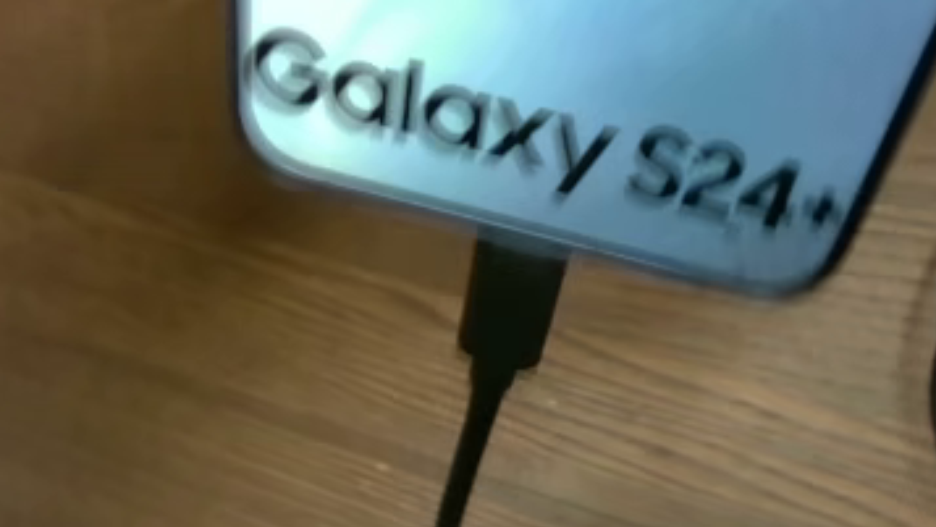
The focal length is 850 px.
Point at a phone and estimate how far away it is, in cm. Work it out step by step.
Pixel: (588, 51)
Opposite edges: (237, 74), (929, 74)
Size in pixels = 929 - 237 = 692 px
Physical size ≈ 7.3 cm
Distance = focal length × physical size / size in pixels = 850 × 7.3 / 692 = 9.0 cm
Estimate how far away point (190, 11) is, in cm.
44.0
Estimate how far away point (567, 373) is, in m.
0.380
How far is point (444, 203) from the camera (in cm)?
9.9
